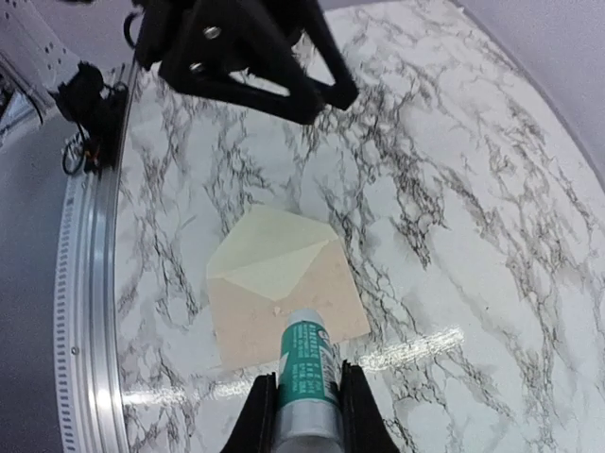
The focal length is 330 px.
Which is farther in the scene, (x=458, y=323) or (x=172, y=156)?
(x=172, y=156)

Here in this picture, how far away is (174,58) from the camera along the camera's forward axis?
143 mm

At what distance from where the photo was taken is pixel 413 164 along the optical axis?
1.278 ft

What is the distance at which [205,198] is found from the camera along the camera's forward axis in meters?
0.419

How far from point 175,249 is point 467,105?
460 millimetres

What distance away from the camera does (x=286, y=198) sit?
398mm

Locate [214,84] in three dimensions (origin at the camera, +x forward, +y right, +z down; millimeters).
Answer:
(149, -40, -70)

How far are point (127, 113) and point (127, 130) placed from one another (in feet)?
0.166

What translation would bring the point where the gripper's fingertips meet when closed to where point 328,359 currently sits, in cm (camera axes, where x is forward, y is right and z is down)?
(0.4, 1.0, -0.9)

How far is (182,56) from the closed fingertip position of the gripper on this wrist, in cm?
15.4

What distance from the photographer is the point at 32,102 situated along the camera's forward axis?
58.4 centimetres

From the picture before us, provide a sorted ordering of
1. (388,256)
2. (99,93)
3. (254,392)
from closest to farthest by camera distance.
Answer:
1. (254,392)
2. (388,256)
3. (99,93)

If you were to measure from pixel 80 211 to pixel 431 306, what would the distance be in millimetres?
524

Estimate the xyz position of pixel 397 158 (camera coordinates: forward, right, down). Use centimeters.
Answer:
(39.8, 13.1, -8.5)

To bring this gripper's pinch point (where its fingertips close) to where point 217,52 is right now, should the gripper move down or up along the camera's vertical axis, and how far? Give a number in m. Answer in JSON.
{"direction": "up", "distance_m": 0.137}

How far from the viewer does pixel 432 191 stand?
37.0 cm

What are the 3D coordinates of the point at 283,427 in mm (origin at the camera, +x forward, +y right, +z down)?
(65, -3, 46)

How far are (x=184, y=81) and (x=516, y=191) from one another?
396 millimetres

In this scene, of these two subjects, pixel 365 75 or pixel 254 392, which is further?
pixel 365 75

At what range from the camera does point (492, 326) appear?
11.56 inches

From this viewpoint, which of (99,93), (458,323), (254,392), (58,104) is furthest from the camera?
(99,93)

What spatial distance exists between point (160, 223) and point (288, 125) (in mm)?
224

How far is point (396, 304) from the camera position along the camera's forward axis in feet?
1.062

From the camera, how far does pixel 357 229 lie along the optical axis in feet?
1.201

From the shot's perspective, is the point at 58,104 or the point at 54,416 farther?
the point at 58,104

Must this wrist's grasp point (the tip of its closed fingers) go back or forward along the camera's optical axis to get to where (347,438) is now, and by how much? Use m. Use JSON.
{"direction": "back", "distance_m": 0.034}

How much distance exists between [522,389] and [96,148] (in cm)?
69.8
